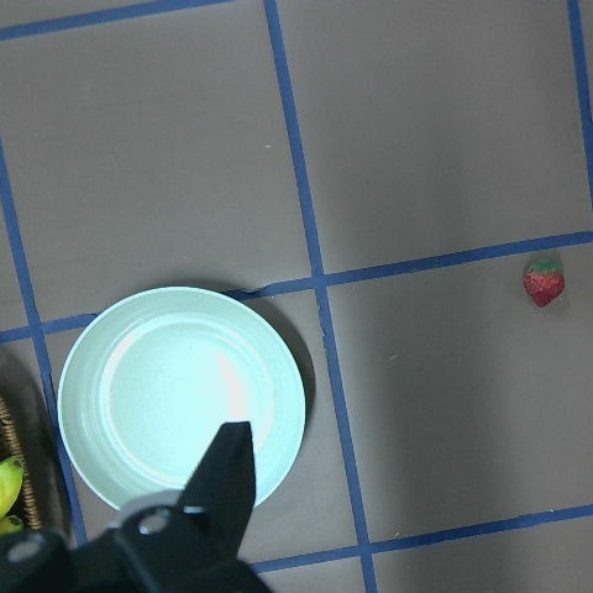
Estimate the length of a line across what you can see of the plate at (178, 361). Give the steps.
Real size ~ 18.6 cm
Edge pixels: (58, 400), (302, 392)
Apparent size = sqrt((302 - 58)**2 + (400 - 392)**2) = 244 px
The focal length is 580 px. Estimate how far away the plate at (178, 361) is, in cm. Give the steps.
Depth = focal length * real size / apparent size = 580 * 18.6 / 244 = 44.2 cm
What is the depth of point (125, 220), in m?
0.456
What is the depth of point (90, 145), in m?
0.451
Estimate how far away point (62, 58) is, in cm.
44.5
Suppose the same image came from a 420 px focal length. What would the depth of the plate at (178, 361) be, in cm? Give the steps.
Depth = focal length * real size / apparent size = 420 * 18.6 / 244 = 32.0 cm
